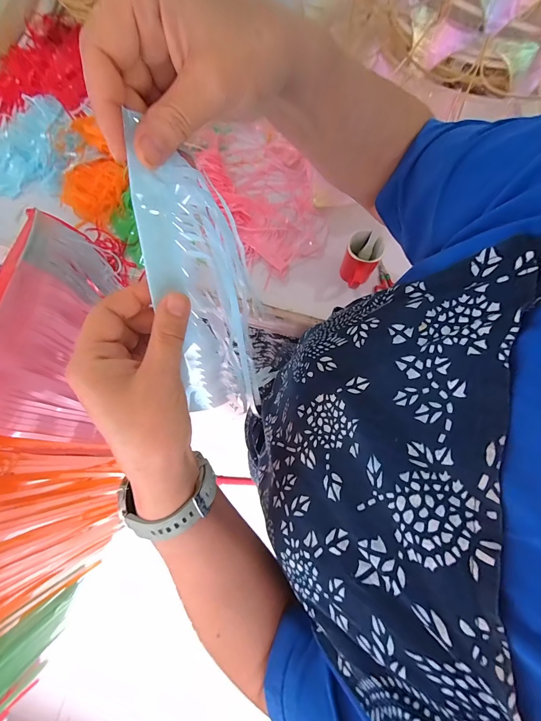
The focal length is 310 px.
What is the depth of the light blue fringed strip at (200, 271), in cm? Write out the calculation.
Edge pixels: (133, 111), (190, 411)
Actual span ≈ 22.3 cm
Span in the image = √((190 − 133)² + (411 − 111)²) = 305 px
Depth = focal length × actual span ÷ span in the image = 310 × 22.3 ÷ 305 = 22.7 cm
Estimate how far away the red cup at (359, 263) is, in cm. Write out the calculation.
Edge pixels: (371, 230), (352, 289)
Actual span ≈ 12.9 cm
Span in the image = √((371 − 352)² + (289 − 230)²) = 62 px
Depth = focal length × actual span ÷ span in the image = 310 × 12.9 ÷ 62 = 64.5 cm
